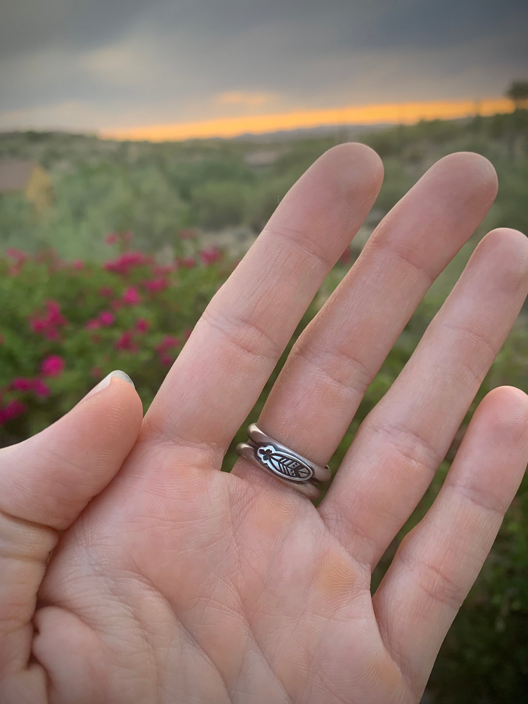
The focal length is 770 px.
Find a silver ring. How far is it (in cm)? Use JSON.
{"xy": [283, 463], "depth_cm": 15.7}
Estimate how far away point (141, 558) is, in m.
0.14
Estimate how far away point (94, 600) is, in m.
0.14
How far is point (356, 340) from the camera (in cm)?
16.5
